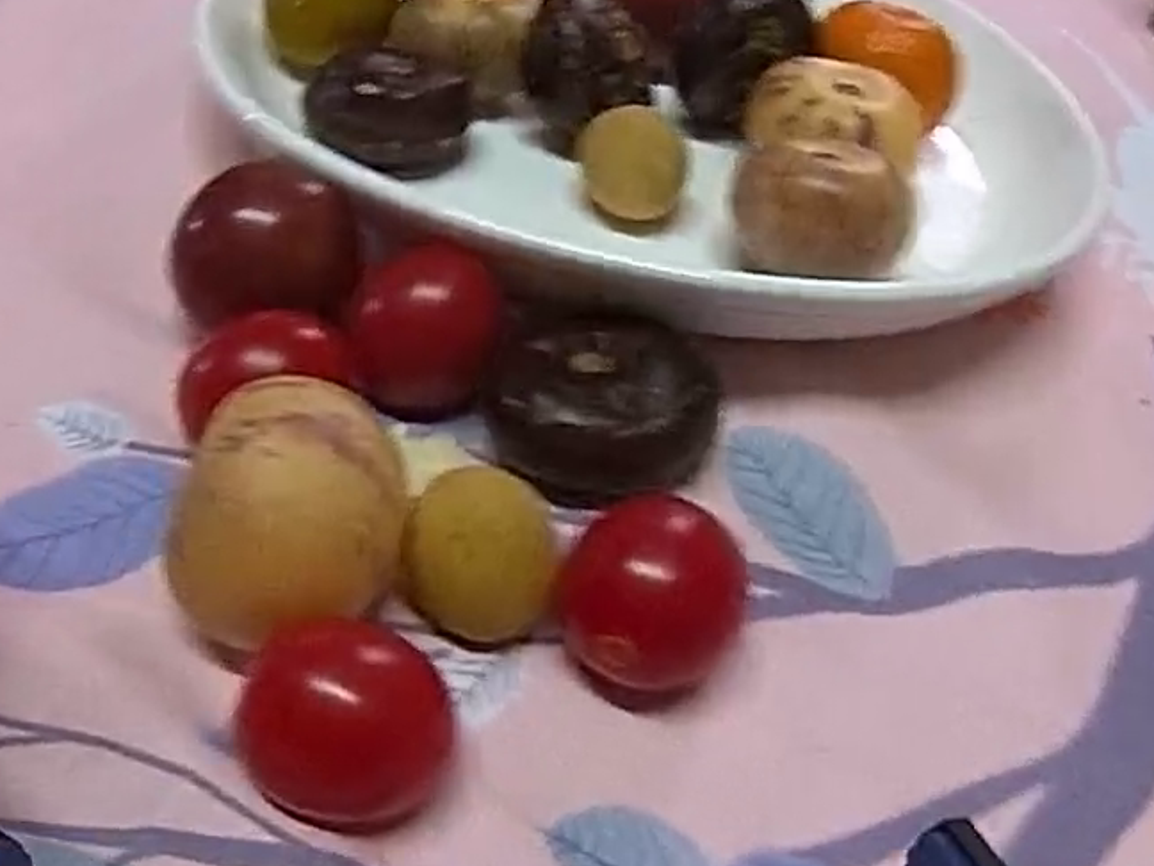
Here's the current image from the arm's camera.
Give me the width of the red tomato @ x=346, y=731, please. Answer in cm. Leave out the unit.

3.0

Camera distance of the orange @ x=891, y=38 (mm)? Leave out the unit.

269

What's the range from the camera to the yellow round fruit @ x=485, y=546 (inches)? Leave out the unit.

6.7

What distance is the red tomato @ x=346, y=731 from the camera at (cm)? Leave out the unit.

14.3

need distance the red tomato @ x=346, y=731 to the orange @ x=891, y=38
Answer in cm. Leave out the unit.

24.6

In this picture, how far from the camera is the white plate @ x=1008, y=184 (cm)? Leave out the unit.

27.5

